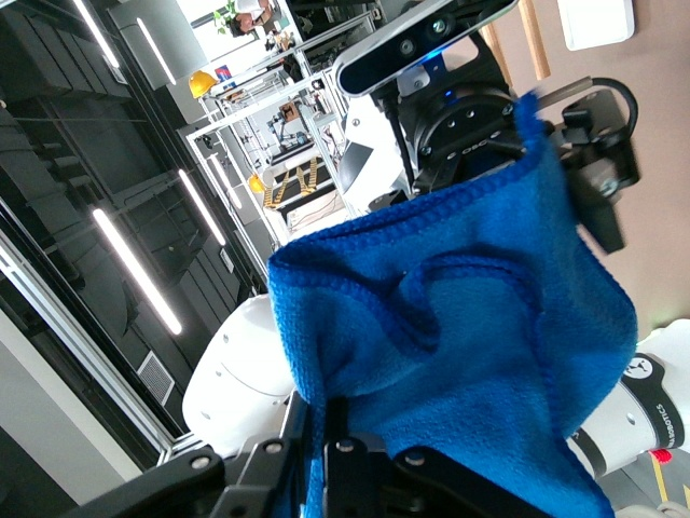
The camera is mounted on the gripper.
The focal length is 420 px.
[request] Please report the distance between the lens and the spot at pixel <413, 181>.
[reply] 25.6 centimetres
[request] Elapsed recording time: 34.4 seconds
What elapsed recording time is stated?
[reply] The stated elapsed recording time is 34.4 seconds.
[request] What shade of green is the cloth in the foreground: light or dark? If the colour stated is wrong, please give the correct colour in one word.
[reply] Blue
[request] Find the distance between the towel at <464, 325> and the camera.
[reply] 15.8 centimetres
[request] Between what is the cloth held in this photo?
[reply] Black robotic grippers
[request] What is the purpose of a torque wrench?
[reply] A torque wrench is used to tighten a fastener to a specified torque.
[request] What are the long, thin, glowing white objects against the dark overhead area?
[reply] Ceiling lights
